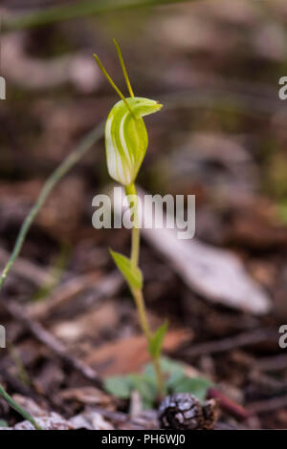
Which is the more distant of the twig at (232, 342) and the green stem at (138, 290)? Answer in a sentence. I'd go with the twig.
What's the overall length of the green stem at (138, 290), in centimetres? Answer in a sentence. That's around 3.5 cm.
